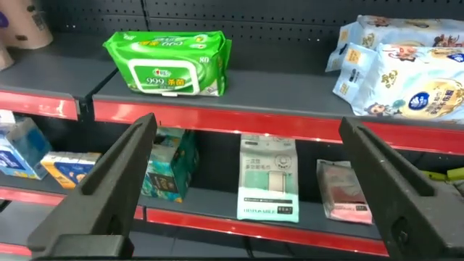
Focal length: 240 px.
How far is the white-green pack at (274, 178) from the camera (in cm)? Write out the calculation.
True size ≈ 16.4 cm
Endpoints: (239, 177), (297, 180)
Size in the image = √((297 − 239)² + (180 − 177)²) = 58 px
Depth = focal length × true size ÷ size in the image = 240 × 16.4 ÷ 58 = 67.9 cm
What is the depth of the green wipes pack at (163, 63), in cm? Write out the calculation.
True size ≈ 18.4 cm
Endpoints: (116, 63), (227, 63)
Size in the image = 227 − 116 = 111 px
Depth = focal length × true size ÷ size in the image = 240 × 18.4 ÷ 111 = 39.8 cm
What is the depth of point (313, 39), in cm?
59.9
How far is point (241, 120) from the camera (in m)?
0.413
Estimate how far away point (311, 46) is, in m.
0.595
